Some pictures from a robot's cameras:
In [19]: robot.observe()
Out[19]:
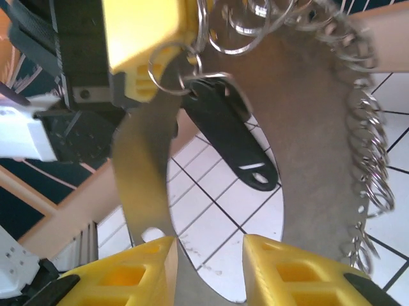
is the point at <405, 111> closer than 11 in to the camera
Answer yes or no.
No.
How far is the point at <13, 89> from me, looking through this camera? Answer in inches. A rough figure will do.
Close to 24 in.
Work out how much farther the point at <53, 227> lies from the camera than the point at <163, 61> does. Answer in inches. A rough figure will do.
Roughly 25 in.
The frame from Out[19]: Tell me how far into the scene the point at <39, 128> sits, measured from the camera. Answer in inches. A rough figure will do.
The depth is 9 in.
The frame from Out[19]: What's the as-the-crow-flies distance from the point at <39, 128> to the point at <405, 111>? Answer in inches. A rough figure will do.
Estimated: 19 in.
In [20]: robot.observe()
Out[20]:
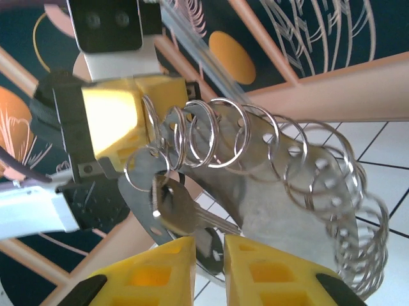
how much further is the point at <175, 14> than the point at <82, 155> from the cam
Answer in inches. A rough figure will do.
I'd say 22 in.
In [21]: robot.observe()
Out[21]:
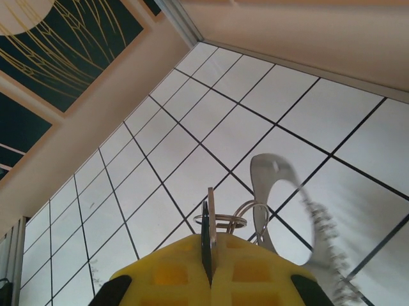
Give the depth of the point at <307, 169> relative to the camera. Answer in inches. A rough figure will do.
12 in, roughly.
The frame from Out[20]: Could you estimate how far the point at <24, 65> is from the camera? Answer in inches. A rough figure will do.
Around 25 in.
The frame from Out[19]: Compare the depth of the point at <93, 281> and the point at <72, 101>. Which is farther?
That's the point at <72, 101>.
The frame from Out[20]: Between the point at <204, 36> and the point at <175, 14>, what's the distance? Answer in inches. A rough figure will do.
About 4 in apart.
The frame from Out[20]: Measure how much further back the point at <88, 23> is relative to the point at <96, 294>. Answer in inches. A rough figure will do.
Depth difference is 4 in.
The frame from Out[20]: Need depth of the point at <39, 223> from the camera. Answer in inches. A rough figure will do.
It's about 11 in away.
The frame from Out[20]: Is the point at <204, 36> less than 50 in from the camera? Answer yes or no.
Yes.
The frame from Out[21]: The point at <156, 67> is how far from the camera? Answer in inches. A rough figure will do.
28 in, roughly.
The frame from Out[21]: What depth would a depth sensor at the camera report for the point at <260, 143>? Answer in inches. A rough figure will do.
Its depth is about 15 in.
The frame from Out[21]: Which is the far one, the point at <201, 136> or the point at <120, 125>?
The point at <120, 125> is deeper.
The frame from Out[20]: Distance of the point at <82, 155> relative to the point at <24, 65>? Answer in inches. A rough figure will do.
approx 25 in
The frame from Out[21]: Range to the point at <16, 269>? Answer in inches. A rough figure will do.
About 23 in.
